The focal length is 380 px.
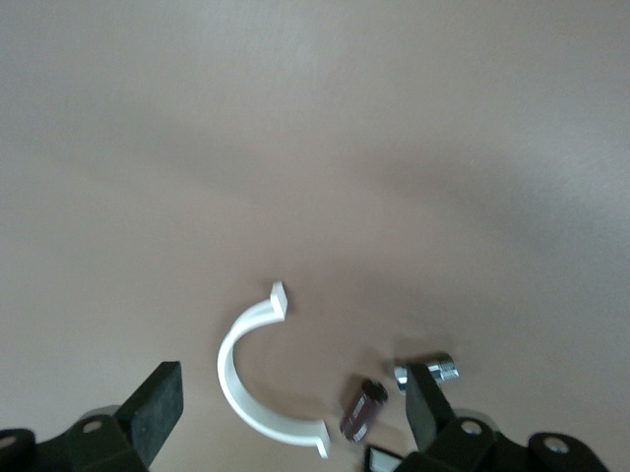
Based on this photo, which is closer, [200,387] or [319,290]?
[319,290]

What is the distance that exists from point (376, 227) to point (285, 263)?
0.302 feet

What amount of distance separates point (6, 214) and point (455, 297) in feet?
1.50

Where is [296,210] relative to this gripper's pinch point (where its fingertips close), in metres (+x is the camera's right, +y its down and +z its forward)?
(-0.009, -0.089, 0.181)

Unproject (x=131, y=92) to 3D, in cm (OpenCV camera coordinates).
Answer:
(-16.3, -12.8, 33.0)

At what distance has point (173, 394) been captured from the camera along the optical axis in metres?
0.14

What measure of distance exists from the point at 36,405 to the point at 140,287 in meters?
0.25

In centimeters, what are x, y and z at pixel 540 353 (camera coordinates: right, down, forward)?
(21.1, 10.8, 35.9)

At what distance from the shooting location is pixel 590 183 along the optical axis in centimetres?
30.3

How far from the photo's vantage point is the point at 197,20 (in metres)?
0.30

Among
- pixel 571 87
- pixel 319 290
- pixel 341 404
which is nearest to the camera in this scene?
pixel 571 87

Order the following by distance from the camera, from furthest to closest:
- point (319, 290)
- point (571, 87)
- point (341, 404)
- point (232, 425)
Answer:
point (232, 425), point (341, 404), point (319, 290), point (571, 87)

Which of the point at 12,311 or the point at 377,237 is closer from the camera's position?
the point at 377,237

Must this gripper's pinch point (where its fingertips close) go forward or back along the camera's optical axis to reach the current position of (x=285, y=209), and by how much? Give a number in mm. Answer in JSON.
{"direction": "forward", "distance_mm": 182}

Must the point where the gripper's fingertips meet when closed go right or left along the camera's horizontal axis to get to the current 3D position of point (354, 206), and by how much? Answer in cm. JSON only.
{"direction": "right", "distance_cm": 4.3}

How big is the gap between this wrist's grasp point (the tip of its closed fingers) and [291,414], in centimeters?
29.5

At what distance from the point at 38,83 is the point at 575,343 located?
1.781 ft

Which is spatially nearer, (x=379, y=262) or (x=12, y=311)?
(x=379, y=262)

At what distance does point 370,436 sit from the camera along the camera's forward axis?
0.42 m

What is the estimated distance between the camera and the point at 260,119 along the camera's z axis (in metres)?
0.32

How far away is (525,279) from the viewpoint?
0.34 meters

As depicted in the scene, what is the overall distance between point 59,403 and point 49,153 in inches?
12.45

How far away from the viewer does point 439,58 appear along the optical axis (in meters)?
0.29

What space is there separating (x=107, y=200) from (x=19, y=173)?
3.69 inches

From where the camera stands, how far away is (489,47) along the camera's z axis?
282 millimetres

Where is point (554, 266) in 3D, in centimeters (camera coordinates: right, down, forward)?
(20.6, 2.3, 33.0)

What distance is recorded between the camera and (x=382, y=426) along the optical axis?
1.358 feet
